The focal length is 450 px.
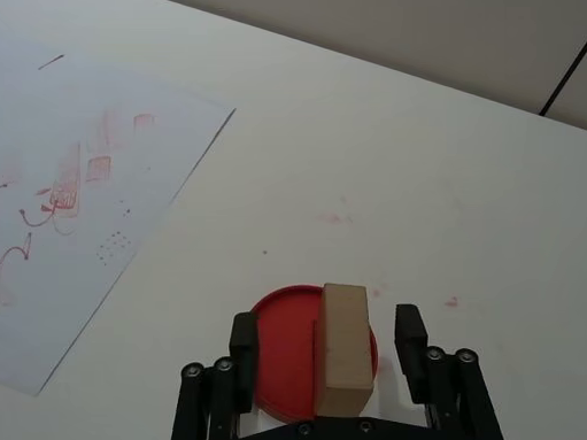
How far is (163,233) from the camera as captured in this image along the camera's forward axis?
0.25 metres

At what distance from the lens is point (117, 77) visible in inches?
11.53

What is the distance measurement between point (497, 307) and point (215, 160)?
0.605 ft

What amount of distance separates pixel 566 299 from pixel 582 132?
0.469 ft

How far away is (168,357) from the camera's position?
0.710 ft

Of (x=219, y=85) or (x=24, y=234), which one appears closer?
(x=24, y=234)

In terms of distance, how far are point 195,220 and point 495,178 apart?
19.5 cm

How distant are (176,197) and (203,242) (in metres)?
0.03

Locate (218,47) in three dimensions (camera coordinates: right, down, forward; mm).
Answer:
(-52, -122, 318)

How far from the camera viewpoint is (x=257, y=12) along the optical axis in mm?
398

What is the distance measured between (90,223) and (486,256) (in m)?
0.23

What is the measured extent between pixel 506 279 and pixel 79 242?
0.24 metres

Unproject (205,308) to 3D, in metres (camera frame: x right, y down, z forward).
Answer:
(-0.044, 0.044, 0.230)

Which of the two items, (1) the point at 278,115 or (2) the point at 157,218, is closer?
(2) the point at 157,218

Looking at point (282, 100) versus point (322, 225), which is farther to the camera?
point (282, 100)

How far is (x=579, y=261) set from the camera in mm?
272

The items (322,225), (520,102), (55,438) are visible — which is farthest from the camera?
(520,102)

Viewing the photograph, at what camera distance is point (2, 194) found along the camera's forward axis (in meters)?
0.24

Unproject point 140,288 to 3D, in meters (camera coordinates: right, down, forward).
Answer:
(-0.076, 0.034, 0.230)

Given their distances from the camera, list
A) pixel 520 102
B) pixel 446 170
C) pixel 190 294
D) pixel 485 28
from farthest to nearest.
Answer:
pixel 520 102 > pixel 485 28 > pixel 446 170 > pixel 190 294

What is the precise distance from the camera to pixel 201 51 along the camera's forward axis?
31.4 centimetres

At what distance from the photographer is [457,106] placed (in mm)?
320

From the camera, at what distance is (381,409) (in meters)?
0.21
